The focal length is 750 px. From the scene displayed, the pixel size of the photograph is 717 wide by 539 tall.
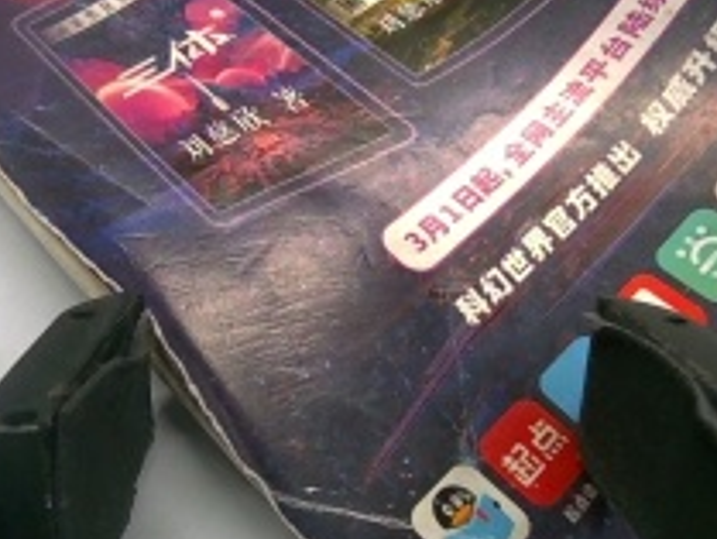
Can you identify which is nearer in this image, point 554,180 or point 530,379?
point 530,379

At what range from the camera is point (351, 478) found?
0.319 ft

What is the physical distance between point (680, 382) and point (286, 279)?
0.06 metres

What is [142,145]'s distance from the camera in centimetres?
12.0

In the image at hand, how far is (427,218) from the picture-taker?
0.12 metres

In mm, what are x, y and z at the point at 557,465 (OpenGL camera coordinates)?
(24, -24, -91)

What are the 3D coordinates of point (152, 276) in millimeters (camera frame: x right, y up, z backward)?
(-29, -1, -104)

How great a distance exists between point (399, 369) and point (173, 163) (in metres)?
0.05

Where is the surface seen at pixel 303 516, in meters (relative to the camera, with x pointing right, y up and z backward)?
(-0.007, -0.032, -0.093)

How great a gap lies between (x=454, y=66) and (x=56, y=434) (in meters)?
0.11

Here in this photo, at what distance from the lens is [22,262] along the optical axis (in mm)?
114

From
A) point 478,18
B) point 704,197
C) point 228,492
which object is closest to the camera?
point 228,492

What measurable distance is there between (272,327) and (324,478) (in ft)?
0.08

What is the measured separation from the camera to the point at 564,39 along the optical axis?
150 millimetres

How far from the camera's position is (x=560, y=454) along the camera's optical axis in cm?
9.2

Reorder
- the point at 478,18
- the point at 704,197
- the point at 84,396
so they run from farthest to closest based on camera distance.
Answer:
1. the point at 478,18
2. the point at 704,197
3. the point at 84,396

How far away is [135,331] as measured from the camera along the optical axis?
3.42 inches

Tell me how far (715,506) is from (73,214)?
0.298 ft

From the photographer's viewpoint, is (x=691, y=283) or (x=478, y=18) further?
(x=478, y=18)

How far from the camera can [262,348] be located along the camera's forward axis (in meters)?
0.10

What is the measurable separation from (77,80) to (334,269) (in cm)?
5.6

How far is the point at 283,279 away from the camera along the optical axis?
11.2cm

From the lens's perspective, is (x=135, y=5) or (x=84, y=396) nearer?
(x=84, y=396)
